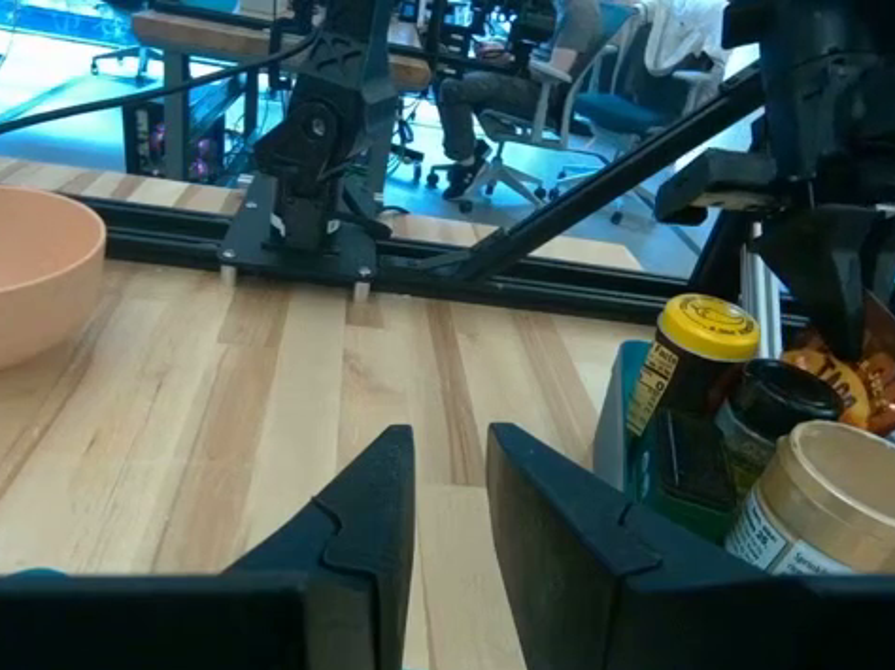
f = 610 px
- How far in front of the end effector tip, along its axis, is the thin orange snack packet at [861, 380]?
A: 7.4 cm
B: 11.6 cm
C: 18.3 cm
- C
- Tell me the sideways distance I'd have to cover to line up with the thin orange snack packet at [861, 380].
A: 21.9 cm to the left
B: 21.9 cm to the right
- B
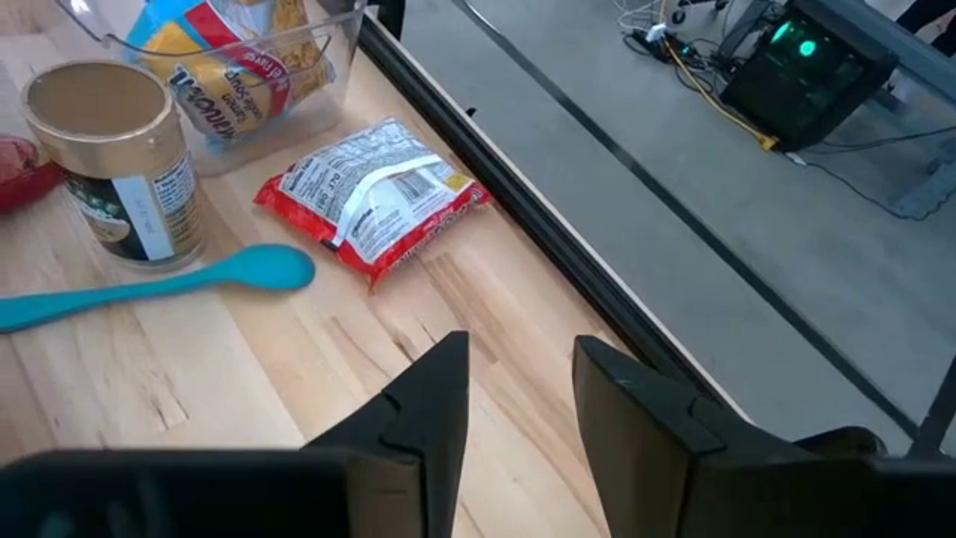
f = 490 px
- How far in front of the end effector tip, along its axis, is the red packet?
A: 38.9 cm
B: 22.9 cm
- B
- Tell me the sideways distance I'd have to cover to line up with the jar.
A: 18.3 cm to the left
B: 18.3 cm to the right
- A
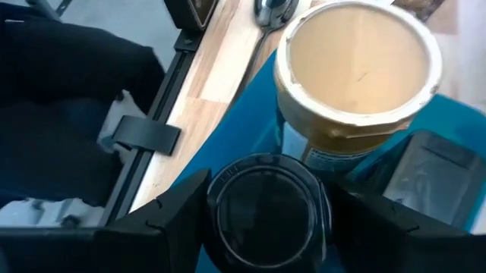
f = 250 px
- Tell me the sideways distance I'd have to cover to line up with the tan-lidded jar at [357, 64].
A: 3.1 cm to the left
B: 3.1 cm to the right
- B
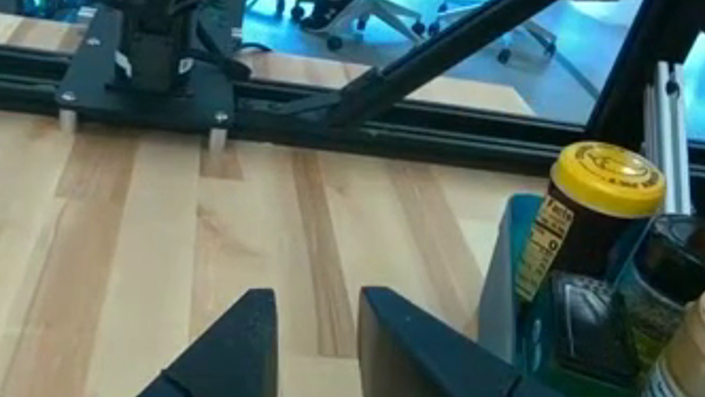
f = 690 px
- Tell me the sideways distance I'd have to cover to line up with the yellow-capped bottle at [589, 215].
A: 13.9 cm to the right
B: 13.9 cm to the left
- A
